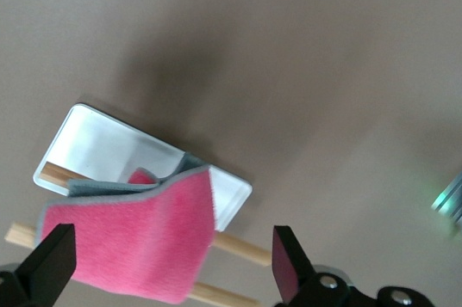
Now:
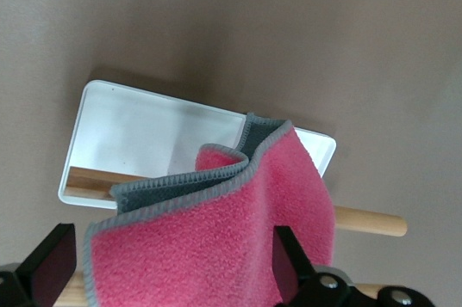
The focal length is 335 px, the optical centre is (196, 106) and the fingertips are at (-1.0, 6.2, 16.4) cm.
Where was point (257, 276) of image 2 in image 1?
[144, 259]
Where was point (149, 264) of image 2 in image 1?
[77, 231]
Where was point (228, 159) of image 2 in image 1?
[148, 180]
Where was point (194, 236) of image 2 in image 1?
[109, 222]
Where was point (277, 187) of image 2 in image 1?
[178, 207]
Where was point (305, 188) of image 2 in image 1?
[197, 213]
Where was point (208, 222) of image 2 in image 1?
[119, 215]
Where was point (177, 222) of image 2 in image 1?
[101, 210]
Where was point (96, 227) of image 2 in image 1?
[51, 201]
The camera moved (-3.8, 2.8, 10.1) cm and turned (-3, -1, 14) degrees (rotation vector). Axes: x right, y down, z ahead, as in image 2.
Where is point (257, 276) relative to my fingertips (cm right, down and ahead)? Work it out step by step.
Match in image 1: (144, 259)
Lens distortion: small
Without the rotation = (144, 259) rotated by (3, 1, -14) degrees = (187, 245)
Parallax in x = 187 - 257 = -70 px
Pixels from centre = 187 - 196 = -9 px
Depth = (focal length * move right - pixels from centre * move ahead) / parallax = (335 * (-3.8) - (-9) * 10.1) / (-70) = (-1273 - (-90.9)) / (-70) = -1182.1 / (-70) = 16.9 cm
Right of the camera = (x - centre x) * depth / focal length = (257 - 196) * 16.9 / 335 = 3.1 cm
Down from the camera = (y - centre y) * depth / focal length = (276 - 106) * 16.9 / 335 = 8.6 cm
Offset = (right, down, depth) - fingertips = (3.1, 8.6, 16.9) - (-1.0, 6.2, 16.4) = (4.1, 2.4, 0.5) cm
Would closing now pinch that exact spot? no
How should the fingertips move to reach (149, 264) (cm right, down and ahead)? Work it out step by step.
Match in image 1: (77, 231)
Lens distortion: small
Without the rotation = (77, 231) rotated by (3, 1, -14) degrees = (117, 235)
Parallax in x = 117 - 149 = -32 px
Pixels from centre = 117 - 196 = -79 px
Depth = (focal length * move right - pixels from centre * move ahead) / parallax = (335 * (-3.8) - (-79) * 10.1) / (-32) = (-1273 - (-797.9)) / (-32) = -475.1 / (-32) = 14.8 cm
Right of the camera = (x - centre x) * depth / focal length = (149 - 196) * 14.8 / 335 = -2.1 cm
Down from the camera = (y - centre y) * depth / focal length = (264 - 106) * 14.8 / 335 = 7.0 cm
Offset = (right, down, depth) - fingertips = (-2.1, 7.0, 14.8) - (-1.0, 6.2, 16.4) = (-1.1, 0.8, -1.6) cm
Would closing now pinch that exact spot? yes
